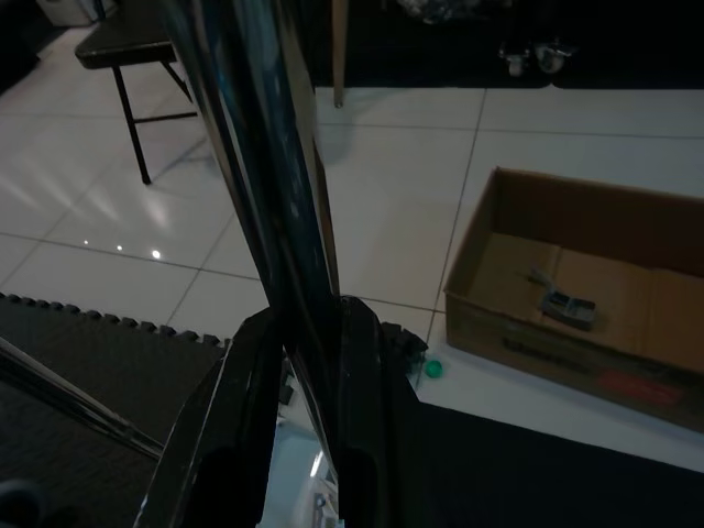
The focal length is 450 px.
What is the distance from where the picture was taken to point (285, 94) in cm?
6.8

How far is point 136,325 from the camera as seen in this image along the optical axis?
1.033m

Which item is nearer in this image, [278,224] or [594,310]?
[278,224]

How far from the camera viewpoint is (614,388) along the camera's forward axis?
704 mm

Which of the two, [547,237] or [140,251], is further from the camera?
[140,251]

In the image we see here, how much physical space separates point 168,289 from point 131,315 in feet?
0.339

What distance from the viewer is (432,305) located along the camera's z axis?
3.002 ft

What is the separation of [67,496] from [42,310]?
491 mm

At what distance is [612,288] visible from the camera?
0.846 meters

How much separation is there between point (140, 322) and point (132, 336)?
0.144ft

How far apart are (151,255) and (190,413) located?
1.209 meters

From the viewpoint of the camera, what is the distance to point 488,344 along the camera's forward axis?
0.778 metres

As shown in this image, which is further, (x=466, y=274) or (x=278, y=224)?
(x=466, y=274)

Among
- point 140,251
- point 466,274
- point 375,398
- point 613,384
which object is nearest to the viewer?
point 375,398

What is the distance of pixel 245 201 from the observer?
0.253 feet

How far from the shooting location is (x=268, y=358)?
8.2 centimetres

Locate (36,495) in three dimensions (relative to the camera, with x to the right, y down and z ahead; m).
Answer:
(-0.579, 0.413, 0.801)

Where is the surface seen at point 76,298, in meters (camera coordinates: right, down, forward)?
(-0.716, 0.081, 1.124)

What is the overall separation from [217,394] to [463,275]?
2.527 ft

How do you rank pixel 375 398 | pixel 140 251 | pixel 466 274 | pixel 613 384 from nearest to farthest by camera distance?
pixel 375 398 → pixel 613 384 → pixel 466 274 → pixel 140 251

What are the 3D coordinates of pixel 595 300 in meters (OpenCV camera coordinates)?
(0.457, 0.064, 0.839)

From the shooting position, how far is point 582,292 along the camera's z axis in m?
0.854

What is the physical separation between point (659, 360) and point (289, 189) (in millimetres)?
679
